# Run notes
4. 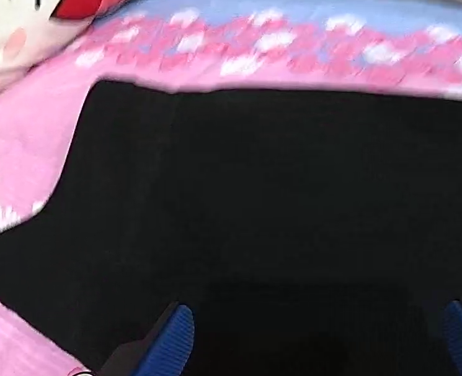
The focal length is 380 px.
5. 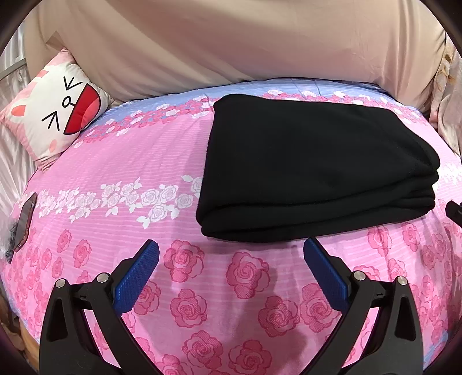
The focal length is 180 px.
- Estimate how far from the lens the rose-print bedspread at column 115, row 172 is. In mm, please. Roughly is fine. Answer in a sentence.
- Relative to the camera, the rose-print bedspread at column 115, row 172 sits at a depth of 243 mm.
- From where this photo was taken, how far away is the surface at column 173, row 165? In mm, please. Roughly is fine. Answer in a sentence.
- The distance between the lens and the surface at column 173, row 165 is 234 mm.
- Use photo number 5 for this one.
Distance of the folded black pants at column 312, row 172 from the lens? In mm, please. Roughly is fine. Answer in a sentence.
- From the lens, the folded black pants at column 312, row 172 are about 134 mm away.
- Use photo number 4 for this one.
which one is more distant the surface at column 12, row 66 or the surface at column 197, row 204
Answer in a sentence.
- Comparing the surface at column 197, row 204 and the surface at column 12, row 66, the more distant object is the surface at column 12, row 66.
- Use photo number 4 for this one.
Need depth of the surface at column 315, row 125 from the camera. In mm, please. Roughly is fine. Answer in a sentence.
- The surface at column 315, row 125 sits 239 mm from the camera.
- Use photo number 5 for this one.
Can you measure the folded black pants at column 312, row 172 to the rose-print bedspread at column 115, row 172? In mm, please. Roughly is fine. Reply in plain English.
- Straight-line distance, the folded black pants at column 312, row 172 to the rose-print bedspread at column 115, row 172: 274 mm.
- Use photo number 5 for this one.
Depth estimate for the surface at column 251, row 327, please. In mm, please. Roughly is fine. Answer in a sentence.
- Measured from the camera, the surface at column 251, row 327 is 98 mm away.
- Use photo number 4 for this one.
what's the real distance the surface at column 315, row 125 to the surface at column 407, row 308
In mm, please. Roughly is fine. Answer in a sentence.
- The distance of the surface at column 315, row 125 from the surface at column 407, row 308 is about 131 mm.
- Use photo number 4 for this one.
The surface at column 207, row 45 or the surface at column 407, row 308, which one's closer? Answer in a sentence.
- Depth-wise, of the surface at column 407, row 308 and the surface at column 207, row 45, the nearer is the surface at column 407, row 308.
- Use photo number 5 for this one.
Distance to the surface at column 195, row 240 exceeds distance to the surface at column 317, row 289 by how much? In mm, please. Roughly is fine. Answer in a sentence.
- The front-to-back separation from the surface at column 317, row 289 back to the surface at column 195, row 240 is 44 mm.
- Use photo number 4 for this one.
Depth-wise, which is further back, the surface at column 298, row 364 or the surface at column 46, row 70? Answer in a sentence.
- Seen from the camera, of the surface at column 298, row 364 and the surface at column 46, row 70 the further one is the surface at column 46, row 70.
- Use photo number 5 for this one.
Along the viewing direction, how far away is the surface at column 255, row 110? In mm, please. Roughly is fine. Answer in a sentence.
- The camera sees the surface at column 255, row 110 at a depth of 202 mm.
